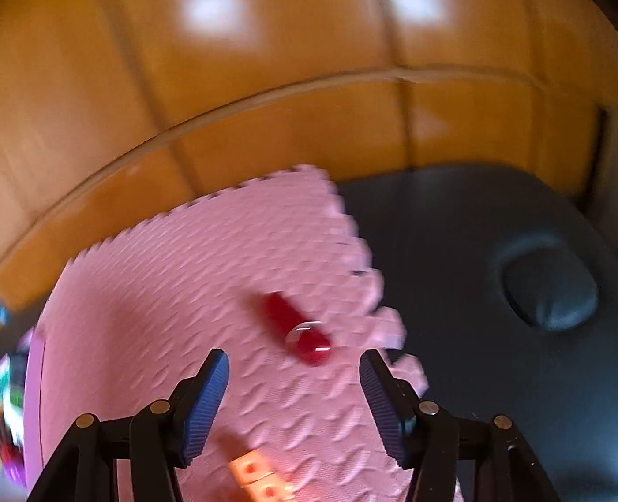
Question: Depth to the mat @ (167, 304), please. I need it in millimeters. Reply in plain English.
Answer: The camera is separated from the mat @ (167, 304) by 266mm.

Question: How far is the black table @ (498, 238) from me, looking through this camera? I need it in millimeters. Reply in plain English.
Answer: In camera coordinates, the black table @ (498, 238) has a depth of 274mm.

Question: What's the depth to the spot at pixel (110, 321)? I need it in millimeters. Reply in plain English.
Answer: The spot at pixel (110, 321) has a depth from the camera of 266mm.

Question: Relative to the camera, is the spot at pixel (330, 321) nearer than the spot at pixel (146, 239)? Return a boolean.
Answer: true

